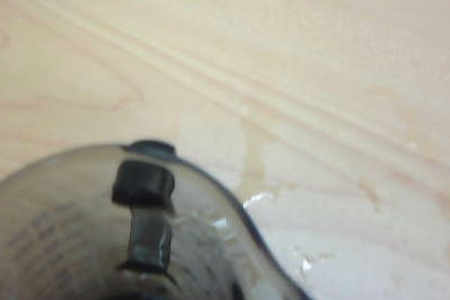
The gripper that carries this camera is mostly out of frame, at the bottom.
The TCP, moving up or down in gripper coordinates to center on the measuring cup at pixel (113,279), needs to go 3 centimeters down.
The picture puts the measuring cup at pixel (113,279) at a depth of 14 centimeters.
